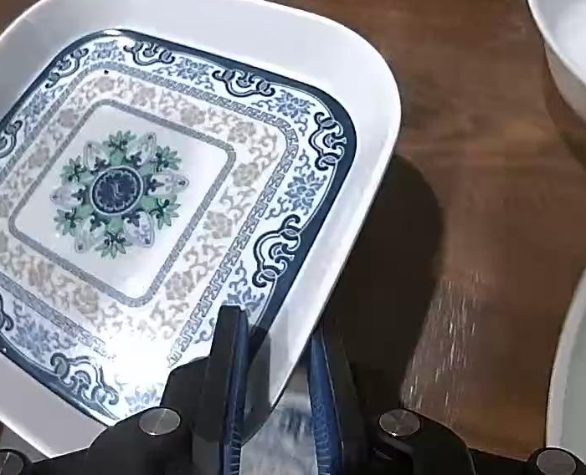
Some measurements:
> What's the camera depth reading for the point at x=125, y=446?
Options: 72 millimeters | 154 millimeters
72 millimeters
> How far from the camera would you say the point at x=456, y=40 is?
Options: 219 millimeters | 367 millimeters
219 millimeters
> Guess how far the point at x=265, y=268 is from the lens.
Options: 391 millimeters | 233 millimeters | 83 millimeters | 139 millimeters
139 millimeters
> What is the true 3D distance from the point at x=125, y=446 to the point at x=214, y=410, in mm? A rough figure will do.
18 millimeters
